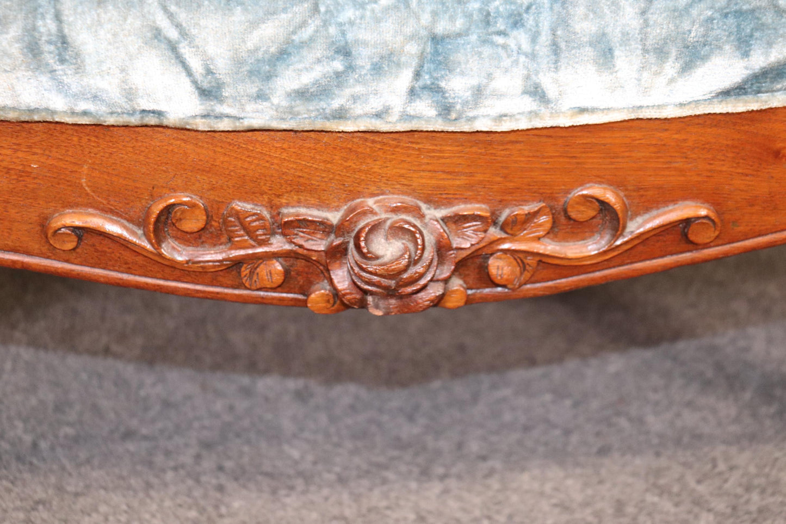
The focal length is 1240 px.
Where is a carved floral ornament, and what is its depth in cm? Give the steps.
Pixel: (386, 242)
Opposite edges: (51, 242), (716, 233)
Size in pixels = sqrt((716 - 51)^2 + (242 - 233)^2) = 665 px
Physical size: about 24.4 cm
Distance = focal length * physical size / size in pixels = 1240 * 24.4 / 665 = 45.5 cm
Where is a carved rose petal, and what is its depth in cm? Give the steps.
Pixel: (406, 301)
Opposite edges: (367, 308), (444, 292)
Size in pixels = sqrt((444 - 367)^2 + (308 - 292)^2) = 79 px
Physical size: about 2.9 cm
Distance = focal length * physical size / size in pixels = 1240 * 2.9 / 79 = 45.5 cm
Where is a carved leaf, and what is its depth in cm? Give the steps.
Pixel: (528, 221)
Opposite edges: (501, 226), (552, 218)
Size in pixels = sqrt((552 - 501)^2 + (226 - 218)^2) = 52 px
Physical size: about 1.9 cm
Distance = focal length * physical size / size in pixels = 1240 * 1.9 / 52 = 45.3 cm
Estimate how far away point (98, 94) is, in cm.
42.2
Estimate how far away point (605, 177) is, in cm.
45.1
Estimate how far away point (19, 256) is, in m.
0.464
